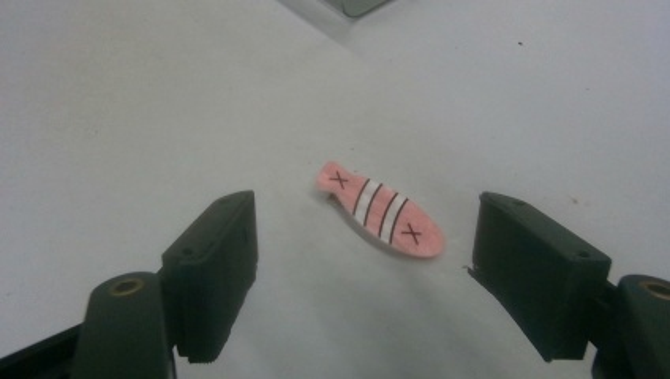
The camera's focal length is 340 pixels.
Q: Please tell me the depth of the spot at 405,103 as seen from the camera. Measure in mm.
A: About 181 millimeters.
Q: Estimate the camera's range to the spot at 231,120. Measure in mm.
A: About 169 millimeters.
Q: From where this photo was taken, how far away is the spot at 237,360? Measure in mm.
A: About 117 millimeters.
